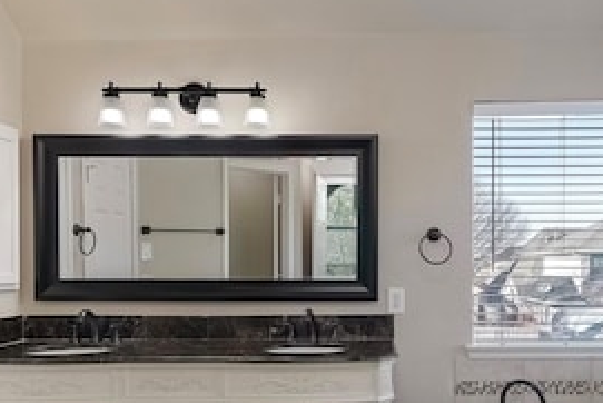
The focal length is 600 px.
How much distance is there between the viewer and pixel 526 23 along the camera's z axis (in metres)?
2.89

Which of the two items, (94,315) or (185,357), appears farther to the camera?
(94,315)

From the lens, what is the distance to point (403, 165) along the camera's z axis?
2935mm

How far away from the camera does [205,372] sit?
2426mm

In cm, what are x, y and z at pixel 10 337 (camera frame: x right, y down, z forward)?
(-135, 65, 294)

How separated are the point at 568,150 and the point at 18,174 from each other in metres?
2.69

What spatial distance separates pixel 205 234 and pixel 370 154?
90cm

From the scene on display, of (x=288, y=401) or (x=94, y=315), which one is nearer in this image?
(x=288, y=401)

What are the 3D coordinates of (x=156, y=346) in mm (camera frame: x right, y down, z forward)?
(-645, 674, 2788)

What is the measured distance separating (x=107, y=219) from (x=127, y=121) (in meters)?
0.49

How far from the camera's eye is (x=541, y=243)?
289 centimetres

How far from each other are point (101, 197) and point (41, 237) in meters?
0.34

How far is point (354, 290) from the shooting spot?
2867 mm

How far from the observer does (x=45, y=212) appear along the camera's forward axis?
10.2 feet

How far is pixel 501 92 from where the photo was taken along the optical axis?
2926 mm

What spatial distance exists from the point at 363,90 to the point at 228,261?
1068 mm

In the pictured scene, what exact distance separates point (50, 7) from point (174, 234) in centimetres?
119

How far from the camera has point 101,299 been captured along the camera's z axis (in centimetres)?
303

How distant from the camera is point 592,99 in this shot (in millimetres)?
2857

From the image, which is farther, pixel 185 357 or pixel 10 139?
pixel 10 139

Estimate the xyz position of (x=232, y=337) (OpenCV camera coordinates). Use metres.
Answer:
(-0.32, 0.67, 2.93)
